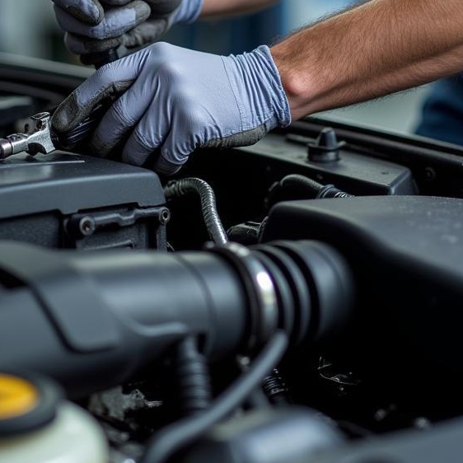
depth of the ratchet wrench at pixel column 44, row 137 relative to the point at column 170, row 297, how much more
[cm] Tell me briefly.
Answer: Close to 32.3 centimetres.
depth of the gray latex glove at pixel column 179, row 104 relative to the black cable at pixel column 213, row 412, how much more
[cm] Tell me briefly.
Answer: Close to 42.0 centimetres.
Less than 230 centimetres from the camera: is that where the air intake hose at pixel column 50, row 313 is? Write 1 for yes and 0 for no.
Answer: 1
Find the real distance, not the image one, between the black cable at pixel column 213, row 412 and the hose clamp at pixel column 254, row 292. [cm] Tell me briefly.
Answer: 12.8 centimetres or so.
